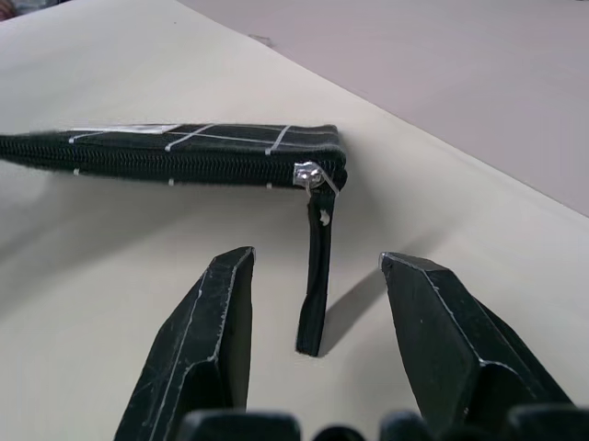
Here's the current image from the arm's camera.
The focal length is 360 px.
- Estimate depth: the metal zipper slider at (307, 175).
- About 13.1 cm
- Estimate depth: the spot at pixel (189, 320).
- About 6.5 cm
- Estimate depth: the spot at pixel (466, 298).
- About 6.9 cm
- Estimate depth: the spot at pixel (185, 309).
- About 6.7 cm
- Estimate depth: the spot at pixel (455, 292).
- About 7.1 cm
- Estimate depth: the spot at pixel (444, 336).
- About 6.7 cm
